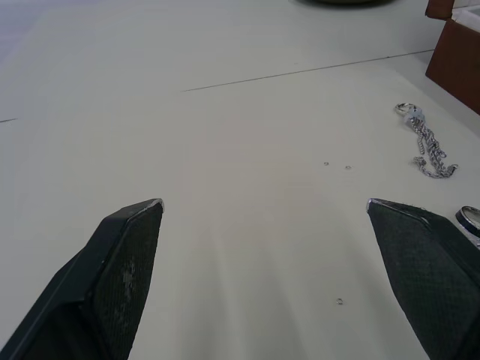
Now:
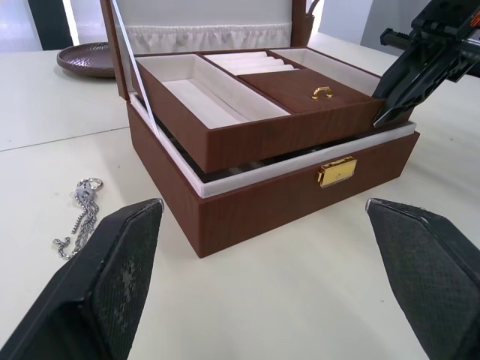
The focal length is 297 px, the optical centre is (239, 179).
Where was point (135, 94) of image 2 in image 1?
[461, 9]
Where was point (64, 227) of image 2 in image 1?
[410, 148]
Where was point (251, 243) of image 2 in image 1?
out of view
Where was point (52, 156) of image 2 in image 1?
[346, 79]
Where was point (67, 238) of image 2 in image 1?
[422, 158]
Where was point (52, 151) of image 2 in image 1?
[343, 74]
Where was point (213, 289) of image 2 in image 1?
out of view
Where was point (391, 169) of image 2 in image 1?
out of view
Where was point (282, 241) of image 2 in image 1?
out of view
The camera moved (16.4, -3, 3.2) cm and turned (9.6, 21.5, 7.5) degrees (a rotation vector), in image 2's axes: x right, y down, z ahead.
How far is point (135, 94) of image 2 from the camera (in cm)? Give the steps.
In image 1: (461, 9)
Lens distortion: small
Without the rotation = (461, 9) rotated by (-9.6, -21.5, -7.5) degrees = (296, 75)
Disparity in x = 296 - 135 = 161 px
Pixels from centre = 296 - 239 = 57 px
Depth = (focal length · move right - pixels from centre · move ahead) / disparity = (297 · 16.4 - 57 · 3.2) / 161 = (4870.8 - 182.4) / 161 = 4688.4 / 161 = 29.1 cm
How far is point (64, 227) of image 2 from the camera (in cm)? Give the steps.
In image 1: (410, 148)
Lens distortion: small
Without the rotation = (410, 148) rotated by (-9.6, -21.5, -7.5) degrees = (281, 187)
Disparity in x = 281 - 64 = 217 px
Pixels from centre = 281 - 239 = 42 px
Depth = (focal length · move right - pixels from centre · move ahead) / disparity = (297 · 16.4 - 42 · 3.2) / 217 = (4870.8 - 134.4) / 217 = 4736.4 / 217 = 21.8 cm
